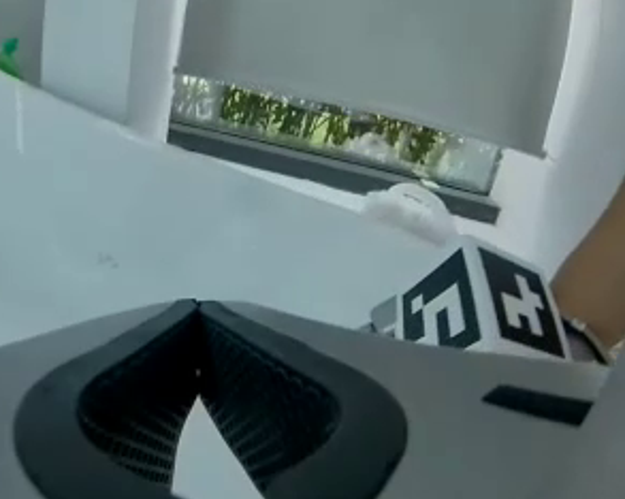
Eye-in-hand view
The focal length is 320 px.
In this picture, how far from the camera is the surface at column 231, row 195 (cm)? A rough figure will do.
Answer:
About 38 cm.
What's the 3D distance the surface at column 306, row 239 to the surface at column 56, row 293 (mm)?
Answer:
approx 395 mm
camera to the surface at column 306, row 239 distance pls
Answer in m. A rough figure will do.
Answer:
The surface at column 306, row 239 sits about 0.40 m away.
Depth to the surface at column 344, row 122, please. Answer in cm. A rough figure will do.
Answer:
Its depth is about 73 cm.
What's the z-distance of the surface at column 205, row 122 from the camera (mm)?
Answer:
690 mm from the camera.
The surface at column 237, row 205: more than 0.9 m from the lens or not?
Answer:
no
